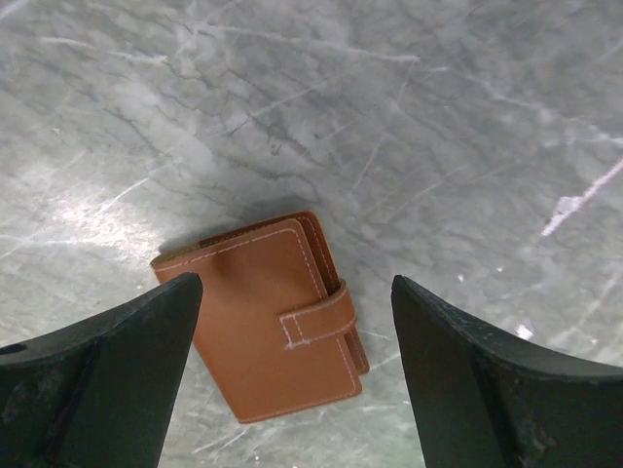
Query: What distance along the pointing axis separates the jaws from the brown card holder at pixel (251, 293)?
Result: Approximately 1 cm.
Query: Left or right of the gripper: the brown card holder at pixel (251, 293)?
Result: Left.
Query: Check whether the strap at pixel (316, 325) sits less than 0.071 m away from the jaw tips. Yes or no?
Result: Yes.
